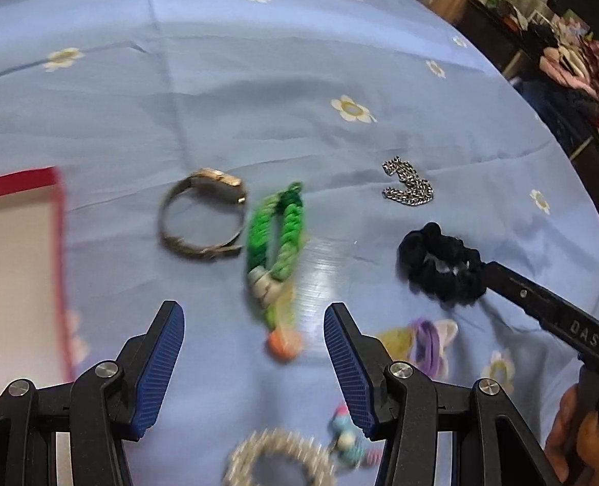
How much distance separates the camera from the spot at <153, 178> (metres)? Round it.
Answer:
About 0.20 m from the camera.
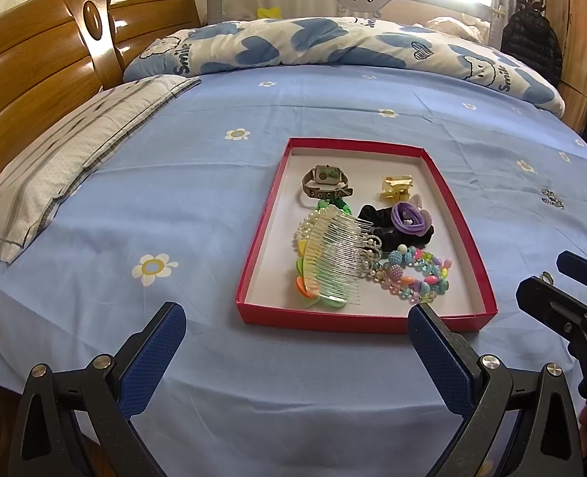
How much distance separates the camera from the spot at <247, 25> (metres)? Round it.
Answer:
About 0.78 m from the camera.
